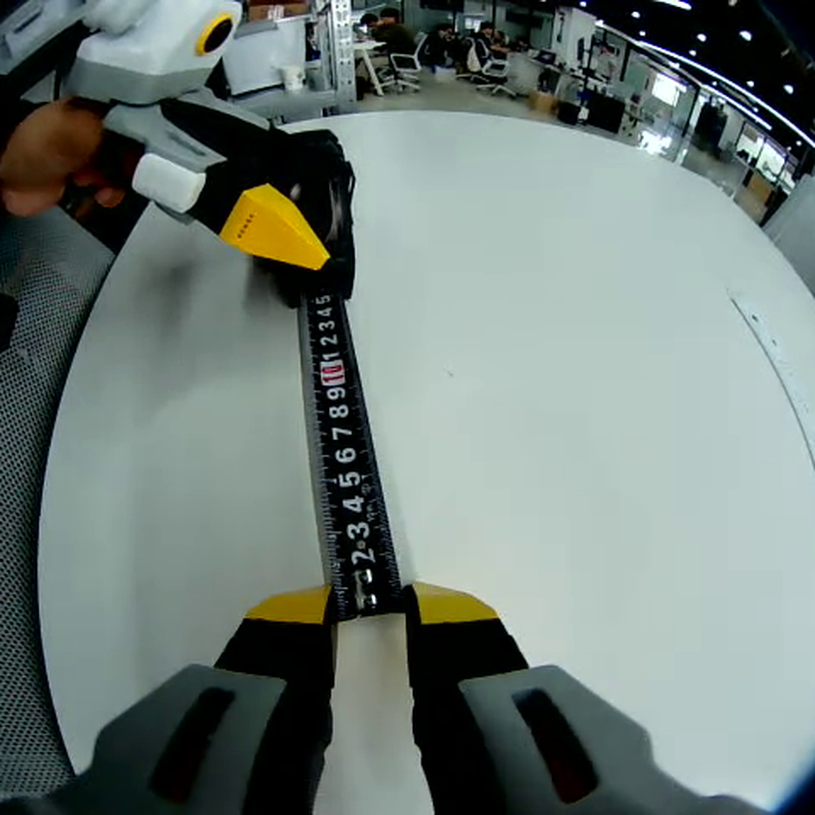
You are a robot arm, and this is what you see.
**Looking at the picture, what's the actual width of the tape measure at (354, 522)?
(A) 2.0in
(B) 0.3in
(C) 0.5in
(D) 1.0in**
(D)

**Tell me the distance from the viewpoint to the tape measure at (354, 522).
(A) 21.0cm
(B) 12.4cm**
(B)

